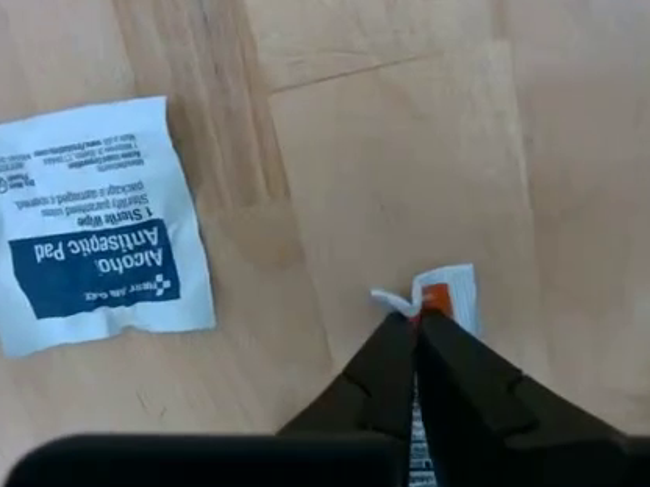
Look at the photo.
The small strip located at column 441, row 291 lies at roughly 10.7 centimetres from the camera.
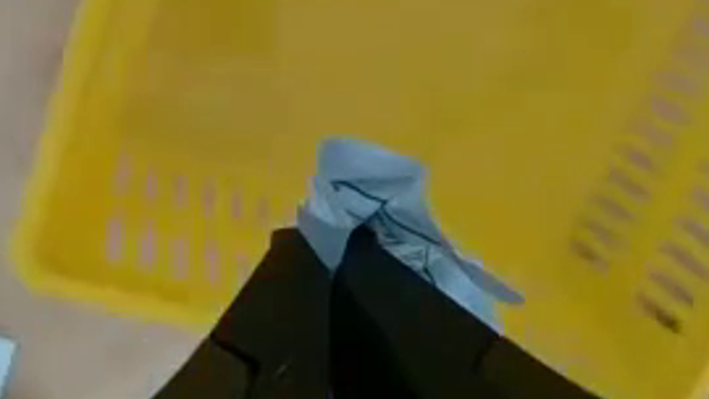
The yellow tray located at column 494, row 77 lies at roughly 21.5 centimetres from the camera.
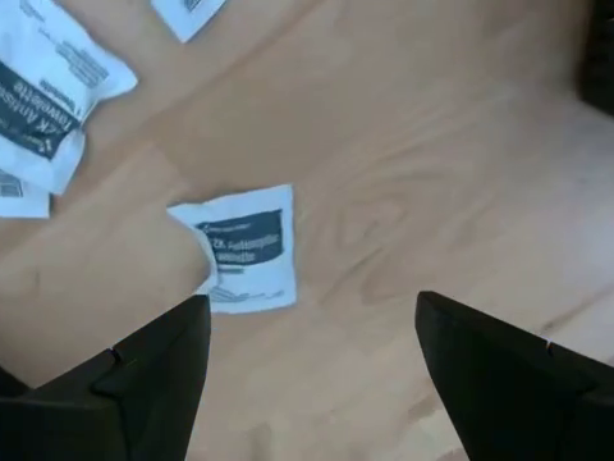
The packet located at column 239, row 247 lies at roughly 16.5 centimetres from the camera.
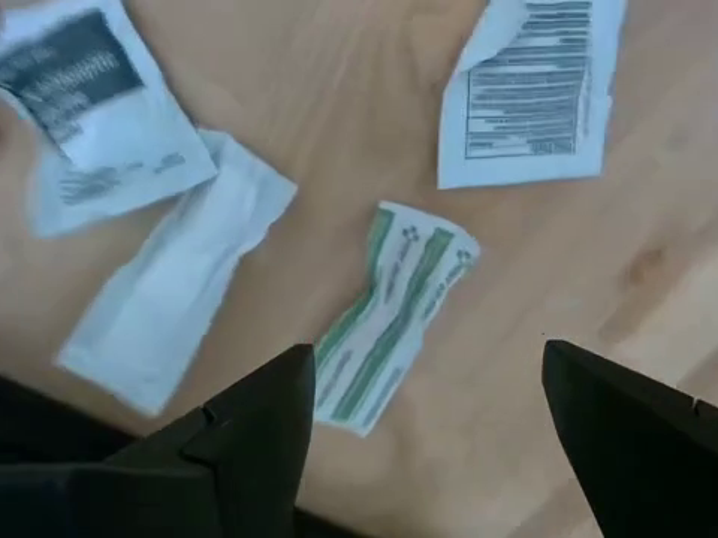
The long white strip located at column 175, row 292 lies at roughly 14.3 centimetres from the camera.
